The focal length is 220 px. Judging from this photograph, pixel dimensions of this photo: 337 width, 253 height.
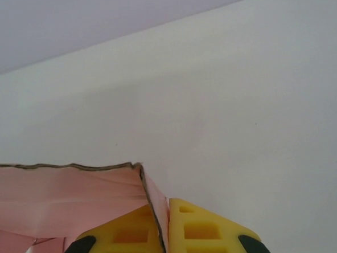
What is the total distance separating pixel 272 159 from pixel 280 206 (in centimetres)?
4.7

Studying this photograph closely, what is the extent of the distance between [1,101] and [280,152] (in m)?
0.469

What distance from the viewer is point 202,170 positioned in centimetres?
24.9

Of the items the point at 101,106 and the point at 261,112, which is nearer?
the point at 261,112

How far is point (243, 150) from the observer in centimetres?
24.8

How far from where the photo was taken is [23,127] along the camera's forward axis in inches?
14.08

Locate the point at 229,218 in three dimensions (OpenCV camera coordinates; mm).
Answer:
(60, 91, 219)

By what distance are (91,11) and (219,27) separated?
20.5 cm

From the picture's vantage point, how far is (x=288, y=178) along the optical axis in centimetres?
22.2

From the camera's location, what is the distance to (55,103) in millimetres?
364

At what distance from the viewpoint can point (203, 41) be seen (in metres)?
0.342

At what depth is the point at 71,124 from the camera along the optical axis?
333 millimetres

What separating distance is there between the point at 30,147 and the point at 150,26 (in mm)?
279

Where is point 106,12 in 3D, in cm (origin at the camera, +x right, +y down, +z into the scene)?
(-10.0, -18.3, 35.5)

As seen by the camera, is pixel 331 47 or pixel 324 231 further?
pixel 331 47

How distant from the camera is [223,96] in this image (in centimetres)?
28.7

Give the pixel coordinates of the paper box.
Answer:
(67, 191)

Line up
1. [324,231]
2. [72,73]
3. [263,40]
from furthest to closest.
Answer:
[72,73], [263,40], [324,231]
